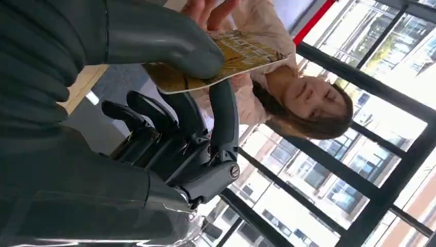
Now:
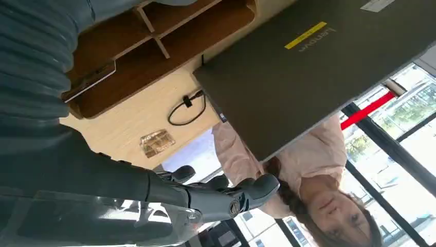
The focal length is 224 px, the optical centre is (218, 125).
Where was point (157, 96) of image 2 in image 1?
out of view
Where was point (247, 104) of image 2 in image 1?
out of view
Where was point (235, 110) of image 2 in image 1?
out of view
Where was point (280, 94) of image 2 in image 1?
out of view
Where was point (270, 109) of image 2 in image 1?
out of view
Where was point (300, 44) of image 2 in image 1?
out of view
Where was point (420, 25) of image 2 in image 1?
out of view
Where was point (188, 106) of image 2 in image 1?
out of view
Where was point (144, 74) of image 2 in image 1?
out of view
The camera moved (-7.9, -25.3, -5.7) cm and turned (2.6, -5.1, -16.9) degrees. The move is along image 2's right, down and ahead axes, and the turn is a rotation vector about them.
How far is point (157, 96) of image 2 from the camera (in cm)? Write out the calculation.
Same point in image 1: out of view, so can't triangulate
Estimated depth ~ 43.9 cm
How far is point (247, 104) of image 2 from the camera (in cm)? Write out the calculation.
Same point in image 1: out of view, so can't triangulate
Estimated depth ~ 31.6 cm
